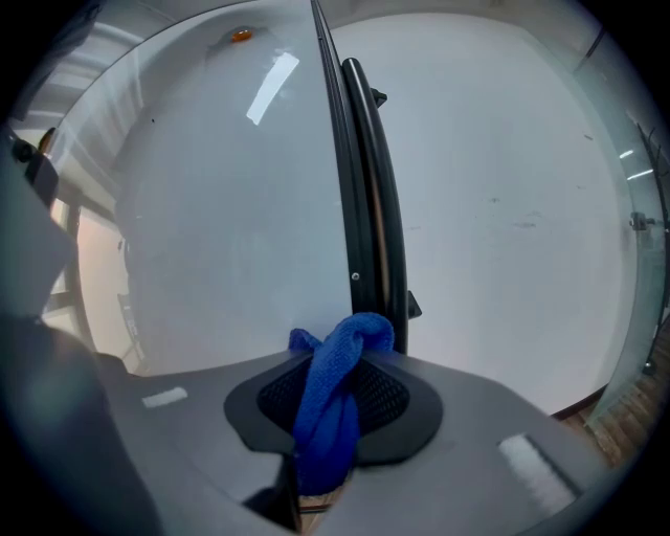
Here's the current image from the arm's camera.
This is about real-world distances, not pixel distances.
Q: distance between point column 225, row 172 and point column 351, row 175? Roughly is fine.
My estimate is 4 inches.
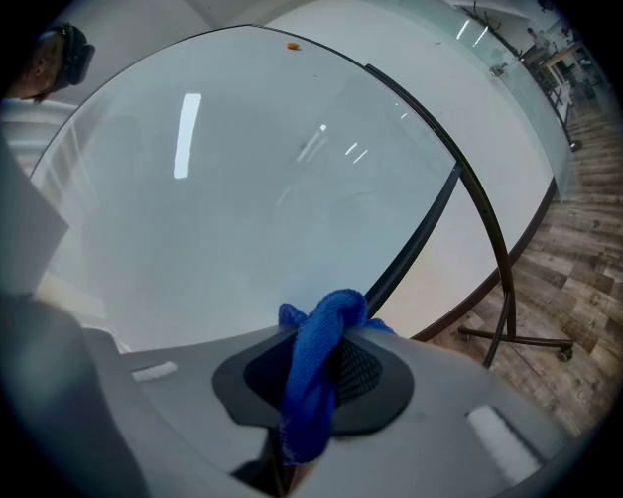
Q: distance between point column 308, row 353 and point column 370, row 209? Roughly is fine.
My estimate is 5 inches.
